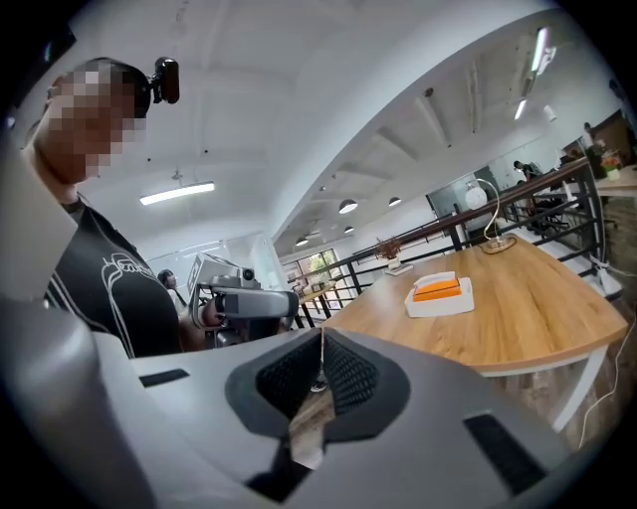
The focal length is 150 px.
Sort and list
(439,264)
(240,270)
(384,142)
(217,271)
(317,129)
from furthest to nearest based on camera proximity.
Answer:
(384,142), (317,129), (439,264), (240,270), (217,271)

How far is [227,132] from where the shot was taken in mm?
2037

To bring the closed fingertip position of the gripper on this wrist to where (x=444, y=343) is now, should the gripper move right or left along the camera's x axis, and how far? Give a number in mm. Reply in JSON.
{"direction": "right", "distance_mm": 323}

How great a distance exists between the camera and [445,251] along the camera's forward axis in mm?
1149

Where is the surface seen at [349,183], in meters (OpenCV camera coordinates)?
(1.113, -2.617, 5.192)

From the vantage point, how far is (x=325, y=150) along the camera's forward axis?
180.1 cm

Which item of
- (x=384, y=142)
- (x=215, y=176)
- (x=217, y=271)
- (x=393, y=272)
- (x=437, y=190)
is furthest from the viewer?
(x=437, y=190)

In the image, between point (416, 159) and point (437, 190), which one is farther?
point (437, 190)

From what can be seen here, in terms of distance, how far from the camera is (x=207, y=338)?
0.161m

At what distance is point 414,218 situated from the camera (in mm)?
6267

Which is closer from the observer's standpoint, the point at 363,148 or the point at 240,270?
the point at 240,270

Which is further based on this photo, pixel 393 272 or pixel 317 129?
pixel 317 129

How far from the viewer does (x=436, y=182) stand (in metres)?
5.360

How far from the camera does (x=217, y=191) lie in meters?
2.982

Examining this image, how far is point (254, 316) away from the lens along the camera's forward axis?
0.130 metres

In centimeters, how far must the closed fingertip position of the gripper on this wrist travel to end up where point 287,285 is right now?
390.1

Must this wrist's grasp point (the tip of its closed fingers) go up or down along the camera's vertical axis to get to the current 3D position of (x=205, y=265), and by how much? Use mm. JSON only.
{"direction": "up", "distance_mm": 37}

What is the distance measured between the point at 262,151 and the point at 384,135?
11.164ft

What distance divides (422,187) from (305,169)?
653.8cm

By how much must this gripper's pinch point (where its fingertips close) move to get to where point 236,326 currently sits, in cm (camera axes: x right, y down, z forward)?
(-10.1, 4.1, 6.3)

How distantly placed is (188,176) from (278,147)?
6.485 ft

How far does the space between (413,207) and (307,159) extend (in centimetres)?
635.3

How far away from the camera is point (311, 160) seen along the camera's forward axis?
6.825 ft

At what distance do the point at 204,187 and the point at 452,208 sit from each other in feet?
28.348

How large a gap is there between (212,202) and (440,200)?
8.775 m

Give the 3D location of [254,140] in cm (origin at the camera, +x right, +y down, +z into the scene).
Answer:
(-131.4, -228.6, 245.8)

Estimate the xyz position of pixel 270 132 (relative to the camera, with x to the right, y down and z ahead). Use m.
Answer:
(-0.985, -2.424, 2.434)
